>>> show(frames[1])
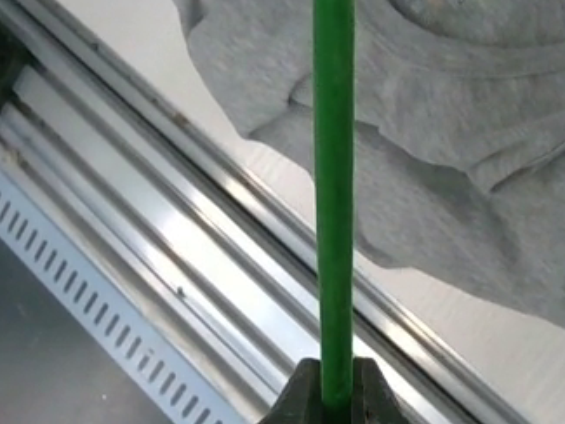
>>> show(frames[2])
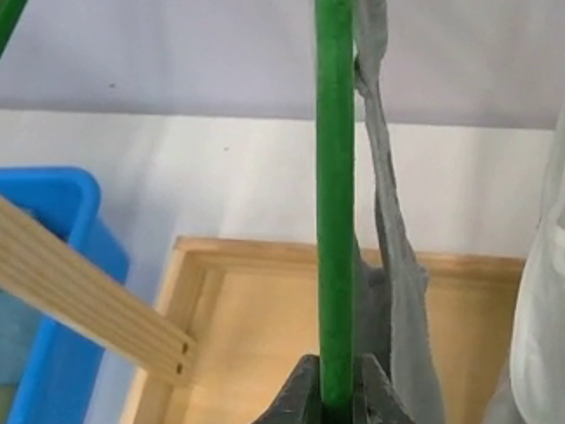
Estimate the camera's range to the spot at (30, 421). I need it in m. 0.576 m
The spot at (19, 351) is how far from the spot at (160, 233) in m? 0.189 m
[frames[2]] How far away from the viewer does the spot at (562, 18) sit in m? 0.576 m
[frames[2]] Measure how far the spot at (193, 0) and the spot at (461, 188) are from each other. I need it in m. 0.321 m
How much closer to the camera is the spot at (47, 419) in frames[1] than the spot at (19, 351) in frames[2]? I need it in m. 0.231 m
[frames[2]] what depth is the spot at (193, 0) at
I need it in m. 0.689 m
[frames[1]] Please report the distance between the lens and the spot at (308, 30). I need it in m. 0.309 m
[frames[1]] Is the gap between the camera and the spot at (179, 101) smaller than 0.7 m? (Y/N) Y
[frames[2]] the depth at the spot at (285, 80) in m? 0.758 m
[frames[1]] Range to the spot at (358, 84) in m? 0.301 m
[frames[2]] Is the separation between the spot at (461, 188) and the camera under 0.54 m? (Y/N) N
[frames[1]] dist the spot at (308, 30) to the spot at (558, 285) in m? 0.155 m
